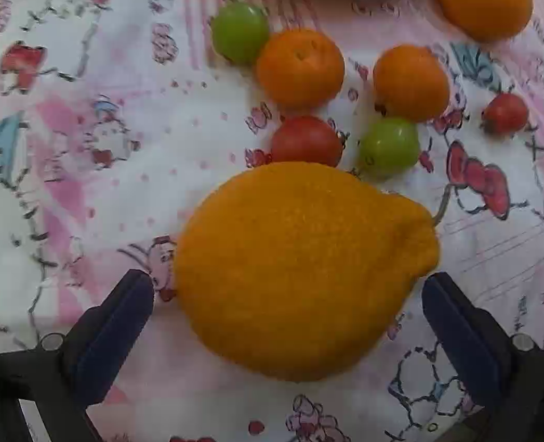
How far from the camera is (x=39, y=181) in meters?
0.14

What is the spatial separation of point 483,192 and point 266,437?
0.19 meters

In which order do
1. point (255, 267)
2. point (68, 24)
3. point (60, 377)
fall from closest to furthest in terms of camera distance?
point (60, 377)
point (255, 267)
point (68, 24)

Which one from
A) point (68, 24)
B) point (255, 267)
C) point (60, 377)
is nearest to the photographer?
point (60, 377)

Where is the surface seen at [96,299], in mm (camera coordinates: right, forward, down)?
(-89, 142, 42)

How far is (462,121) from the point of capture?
0.17 meters

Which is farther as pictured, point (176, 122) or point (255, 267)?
point (176, 122)

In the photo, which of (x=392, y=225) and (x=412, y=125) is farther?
(x=412, y=125)

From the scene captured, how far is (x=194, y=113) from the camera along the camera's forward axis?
0.16m

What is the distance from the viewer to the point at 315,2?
0.559 feet

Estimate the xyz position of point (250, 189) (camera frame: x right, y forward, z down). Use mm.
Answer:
(-7, 105, -10)

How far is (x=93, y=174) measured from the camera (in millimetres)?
149

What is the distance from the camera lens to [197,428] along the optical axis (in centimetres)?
14.3

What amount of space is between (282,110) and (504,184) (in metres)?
0.15

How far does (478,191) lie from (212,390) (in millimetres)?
192

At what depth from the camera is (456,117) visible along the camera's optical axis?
175 millimetres

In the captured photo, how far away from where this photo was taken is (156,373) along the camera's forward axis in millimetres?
144

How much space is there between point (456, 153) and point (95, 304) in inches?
8.81

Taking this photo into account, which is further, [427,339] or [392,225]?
[427,339]

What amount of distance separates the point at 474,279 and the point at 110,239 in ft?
0.66

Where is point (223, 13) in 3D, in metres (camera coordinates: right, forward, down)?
(-0.028, 0.143, -0.109)

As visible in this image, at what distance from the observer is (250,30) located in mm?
143
